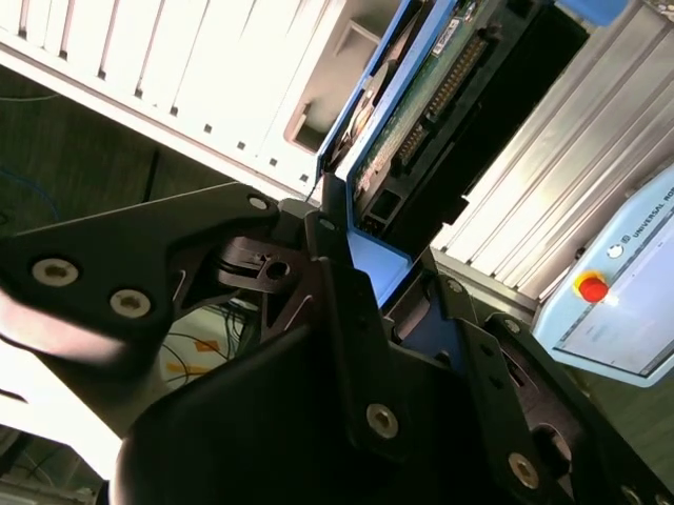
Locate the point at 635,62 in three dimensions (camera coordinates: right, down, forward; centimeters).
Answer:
(29.9, -18.7, 41.2)

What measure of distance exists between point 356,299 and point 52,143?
61.41 inches

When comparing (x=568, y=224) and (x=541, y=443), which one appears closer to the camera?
(x=541, y=443)

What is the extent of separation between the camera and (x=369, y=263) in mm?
136

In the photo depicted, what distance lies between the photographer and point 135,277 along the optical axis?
0.07 meters

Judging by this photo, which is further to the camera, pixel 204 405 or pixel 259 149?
pixel 259 149

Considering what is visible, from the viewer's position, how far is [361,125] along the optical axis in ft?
0.59

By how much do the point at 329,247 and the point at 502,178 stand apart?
427 mm

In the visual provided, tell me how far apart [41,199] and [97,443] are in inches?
65.93

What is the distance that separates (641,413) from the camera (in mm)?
1876

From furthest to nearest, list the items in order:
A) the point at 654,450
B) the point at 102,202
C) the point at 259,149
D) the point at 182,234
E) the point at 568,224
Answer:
the point at 654,450 → the point at 102,202 → the point at 568,224 → the point at 259,149 → the point at 182,234

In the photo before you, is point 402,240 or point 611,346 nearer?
point 402,240

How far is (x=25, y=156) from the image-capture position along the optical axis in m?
1.34

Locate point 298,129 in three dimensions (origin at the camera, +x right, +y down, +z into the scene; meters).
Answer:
(-0.038, -0.121, 0.421)

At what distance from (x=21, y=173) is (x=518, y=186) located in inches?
60.97

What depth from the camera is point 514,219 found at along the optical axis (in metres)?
0.51

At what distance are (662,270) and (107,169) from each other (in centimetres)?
144.8

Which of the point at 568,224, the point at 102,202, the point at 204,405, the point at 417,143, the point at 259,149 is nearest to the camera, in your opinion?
the point at 204,405

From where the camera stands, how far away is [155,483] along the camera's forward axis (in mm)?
50

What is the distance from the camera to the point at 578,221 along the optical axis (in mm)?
504

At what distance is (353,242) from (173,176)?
4.439 feet

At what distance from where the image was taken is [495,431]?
7.6 cm

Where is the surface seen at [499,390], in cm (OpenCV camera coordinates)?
(3.5, 3.0, 8.7)
